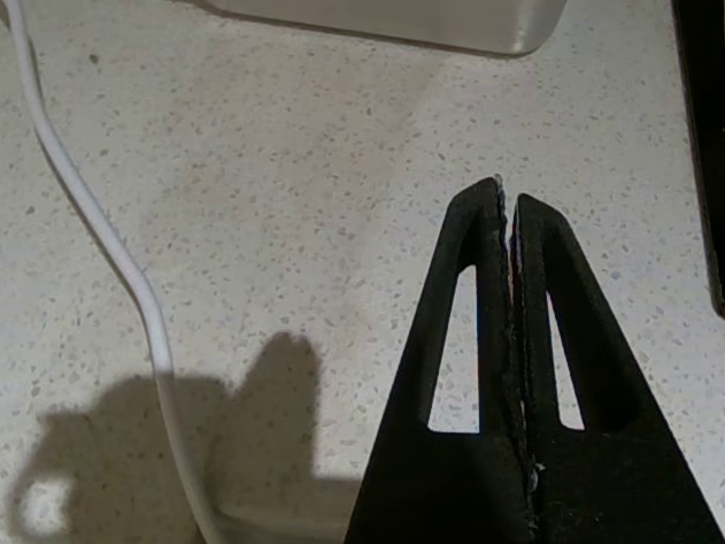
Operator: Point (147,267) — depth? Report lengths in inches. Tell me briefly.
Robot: The camera is separated from point (147,267) by 13.2 inches.
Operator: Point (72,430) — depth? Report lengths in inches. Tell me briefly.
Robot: The camera is separated from point (72,430) by 11.8 inches.
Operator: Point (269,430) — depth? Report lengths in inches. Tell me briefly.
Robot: The camera is separated from point (269,430) by 11.7 inches.
